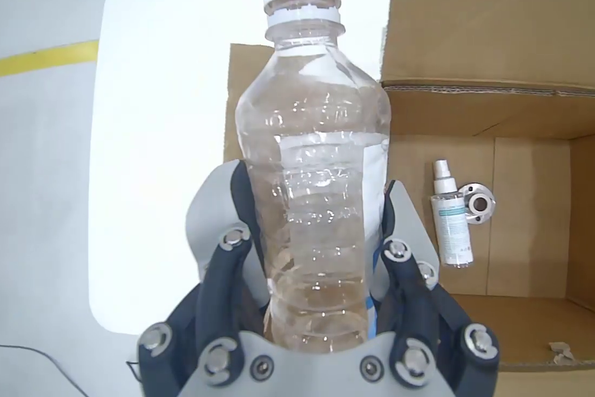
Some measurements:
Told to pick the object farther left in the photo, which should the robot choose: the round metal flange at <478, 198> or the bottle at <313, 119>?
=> the bottle
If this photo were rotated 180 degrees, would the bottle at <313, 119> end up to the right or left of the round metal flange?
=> right
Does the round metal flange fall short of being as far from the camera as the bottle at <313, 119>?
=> no
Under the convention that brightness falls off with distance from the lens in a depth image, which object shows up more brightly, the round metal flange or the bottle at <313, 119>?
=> the bottle
